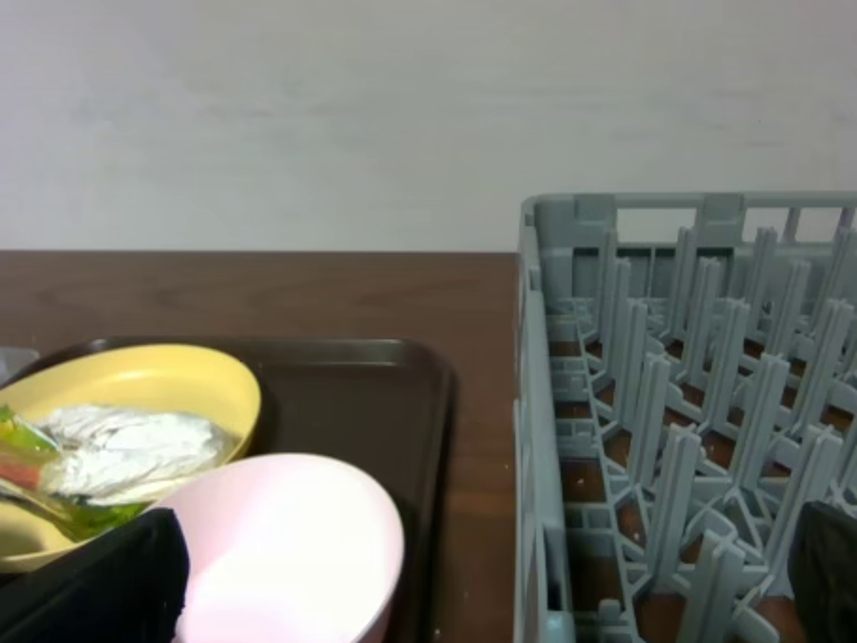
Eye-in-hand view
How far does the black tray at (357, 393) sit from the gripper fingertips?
approx 32.7 centimetres
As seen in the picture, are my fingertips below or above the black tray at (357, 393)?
below
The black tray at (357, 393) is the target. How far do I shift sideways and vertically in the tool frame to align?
8.1 centimetres left; 13.4 centimetres down
